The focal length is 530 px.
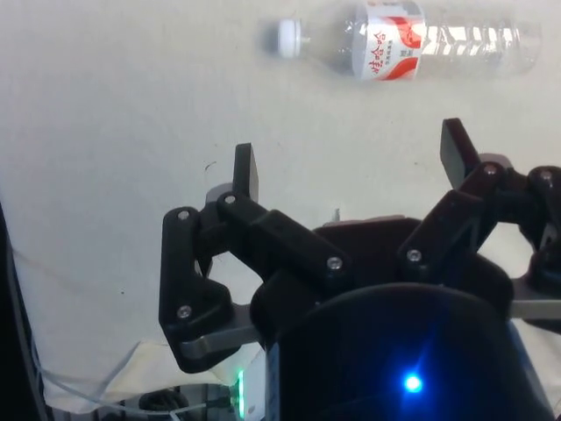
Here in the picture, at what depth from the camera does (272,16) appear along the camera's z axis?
0.493 meters

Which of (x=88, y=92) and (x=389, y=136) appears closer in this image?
(x=88, y=92)

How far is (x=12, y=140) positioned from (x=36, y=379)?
0.368m

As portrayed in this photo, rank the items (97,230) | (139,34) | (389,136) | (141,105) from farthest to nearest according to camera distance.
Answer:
(97,230), (389,136), (141,105), (139,34)

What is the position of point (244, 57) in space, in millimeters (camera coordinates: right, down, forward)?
(-36, -156, 512)

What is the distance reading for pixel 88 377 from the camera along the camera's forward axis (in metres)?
0.748

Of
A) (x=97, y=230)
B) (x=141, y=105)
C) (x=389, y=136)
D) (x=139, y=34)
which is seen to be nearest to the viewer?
(x=139, y=34)

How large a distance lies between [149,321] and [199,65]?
0.348 meters

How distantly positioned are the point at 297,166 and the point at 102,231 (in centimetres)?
23.6

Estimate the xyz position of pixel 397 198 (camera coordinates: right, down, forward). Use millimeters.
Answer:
(133, -24, 615)

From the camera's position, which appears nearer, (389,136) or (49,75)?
(49,75)

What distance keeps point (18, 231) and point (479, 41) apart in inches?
20.34

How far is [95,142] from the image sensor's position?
551 millimetres

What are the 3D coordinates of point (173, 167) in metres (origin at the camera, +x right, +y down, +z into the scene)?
(-0.116, -0.057, 0.573)

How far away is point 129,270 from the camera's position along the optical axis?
2.125ft

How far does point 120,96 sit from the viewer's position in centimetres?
52.6

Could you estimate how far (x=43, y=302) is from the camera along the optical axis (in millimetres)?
668

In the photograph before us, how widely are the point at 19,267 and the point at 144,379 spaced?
0.231 m

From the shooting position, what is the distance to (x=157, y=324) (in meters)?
0.704

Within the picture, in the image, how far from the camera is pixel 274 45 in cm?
50.8

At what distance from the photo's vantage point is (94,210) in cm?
59.7

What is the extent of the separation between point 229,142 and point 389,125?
0.170 metres

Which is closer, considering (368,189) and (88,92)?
(88,92)
